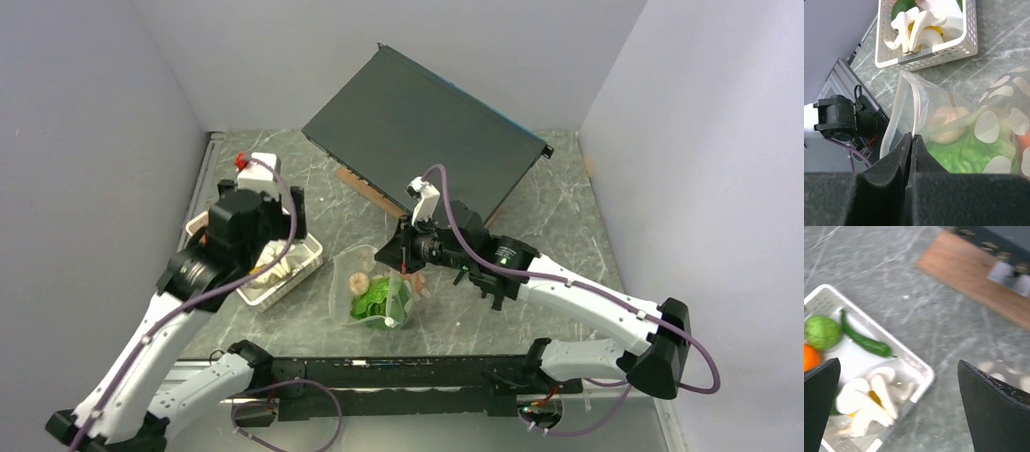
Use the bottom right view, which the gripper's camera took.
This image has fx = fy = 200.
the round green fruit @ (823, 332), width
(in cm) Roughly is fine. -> The round green fruit @ (823, 332): about 7 centimeters.
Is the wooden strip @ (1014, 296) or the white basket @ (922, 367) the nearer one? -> The white basket, by the look of it.
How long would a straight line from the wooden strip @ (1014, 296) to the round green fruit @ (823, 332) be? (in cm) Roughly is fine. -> Approximately 43 centimeters.
